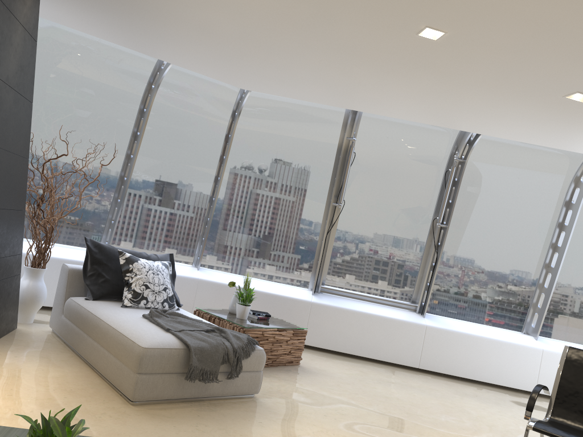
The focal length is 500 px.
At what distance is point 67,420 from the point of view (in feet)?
6.27

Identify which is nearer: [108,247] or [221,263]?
[108,247]

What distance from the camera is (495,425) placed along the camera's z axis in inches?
192

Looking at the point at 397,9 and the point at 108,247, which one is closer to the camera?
the point at 397,9

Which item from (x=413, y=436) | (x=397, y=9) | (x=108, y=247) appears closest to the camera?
(x=397, y=9)

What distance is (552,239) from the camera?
6.79 metres

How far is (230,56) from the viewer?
4.60 m

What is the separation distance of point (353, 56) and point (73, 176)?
3.89 m

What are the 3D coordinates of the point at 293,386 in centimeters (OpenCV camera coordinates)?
(2, 161, 482)

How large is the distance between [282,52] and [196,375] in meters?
2.69

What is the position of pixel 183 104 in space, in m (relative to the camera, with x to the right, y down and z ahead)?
(-1.38, -1.45, 6.41)

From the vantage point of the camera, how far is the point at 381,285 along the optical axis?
7140 mm

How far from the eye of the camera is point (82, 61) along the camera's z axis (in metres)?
5.73

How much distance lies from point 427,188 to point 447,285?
55.9 inches

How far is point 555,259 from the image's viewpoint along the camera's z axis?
22.4ft

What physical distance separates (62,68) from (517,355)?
661cm

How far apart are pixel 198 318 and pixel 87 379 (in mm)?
1195

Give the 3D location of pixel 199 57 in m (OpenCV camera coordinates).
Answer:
(-0.88, -1.54, 4.82)

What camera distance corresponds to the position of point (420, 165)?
6.72m

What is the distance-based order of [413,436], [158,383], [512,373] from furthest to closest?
[512,373] → [413,436] → [158,383]

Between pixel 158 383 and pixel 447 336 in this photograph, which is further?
pixel 447 336

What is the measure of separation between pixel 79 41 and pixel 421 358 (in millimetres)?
5647

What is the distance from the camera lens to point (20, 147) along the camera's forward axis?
3.99 m
